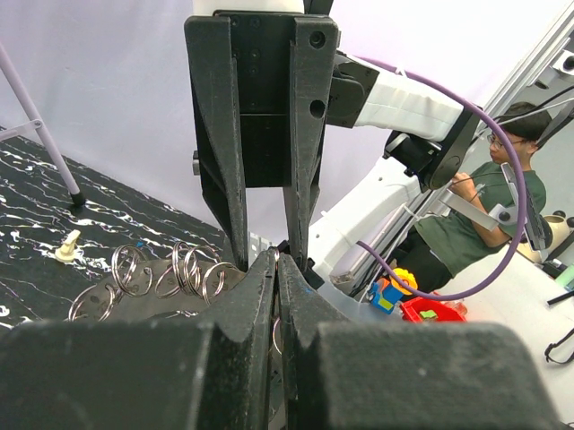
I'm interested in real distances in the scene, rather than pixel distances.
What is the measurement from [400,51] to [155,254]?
584 millimetres

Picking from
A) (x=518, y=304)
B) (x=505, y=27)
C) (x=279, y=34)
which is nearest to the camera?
(x=279, y=34)

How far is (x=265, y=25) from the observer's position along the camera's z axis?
0.561 ft

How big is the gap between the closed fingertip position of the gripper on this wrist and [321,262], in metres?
0.352

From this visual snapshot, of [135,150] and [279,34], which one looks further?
[135,150]

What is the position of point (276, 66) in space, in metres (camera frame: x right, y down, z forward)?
(-0.002, -0.079, 0.182)

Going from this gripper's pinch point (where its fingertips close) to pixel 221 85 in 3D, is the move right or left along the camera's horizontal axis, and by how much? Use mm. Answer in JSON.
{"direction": "left", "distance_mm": 27}

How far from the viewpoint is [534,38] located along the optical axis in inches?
26.15

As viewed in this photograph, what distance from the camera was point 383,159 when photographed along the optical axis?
50.6cm

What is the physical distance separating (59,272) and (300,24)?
0.433 meters

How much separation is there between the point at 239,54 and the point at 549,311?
2.703 metres

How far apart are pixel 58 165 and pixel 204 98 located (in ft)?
1.472

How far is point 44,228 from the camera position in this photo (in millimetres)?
492

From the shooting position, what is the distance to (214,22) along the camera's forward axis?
0.160 m

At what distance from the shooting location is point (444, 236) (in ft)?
5.310

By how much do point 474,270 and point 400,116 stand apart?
2174mm

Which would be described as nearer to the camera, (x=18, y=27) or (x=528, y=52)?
(x=18, y=27)

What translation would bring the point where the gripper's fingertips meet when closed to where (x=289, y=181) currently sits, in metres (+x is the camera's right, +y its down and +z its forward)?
(0.007, -0.037, 0.037)

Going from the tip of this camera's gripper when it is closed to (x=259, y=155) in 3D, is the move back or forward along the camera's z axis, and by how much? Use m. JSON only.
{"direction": "forward", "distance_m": 0.064}

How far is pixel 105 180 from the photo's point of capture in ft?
2.245

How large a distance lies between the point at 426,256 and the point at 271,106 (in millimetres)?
1618

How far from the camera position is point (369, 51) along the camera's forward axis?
0.663m

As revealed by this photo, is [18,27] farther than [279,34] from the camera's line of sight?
Yes

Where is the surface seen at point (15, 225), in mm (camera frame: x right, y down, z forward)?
(-357, 10, 468)

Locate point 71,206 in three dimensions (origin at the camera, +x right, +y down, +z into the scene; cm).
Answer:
(-33.8, -1.8, 56.3)

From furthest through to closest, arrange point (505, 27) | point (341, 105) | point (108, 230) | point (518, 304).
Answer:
1. point (518, 304)
2. point (505, 27)
3. point (108, 230)
4. point (341, 105)

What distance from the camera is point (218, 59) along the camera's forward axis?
0.166 meters
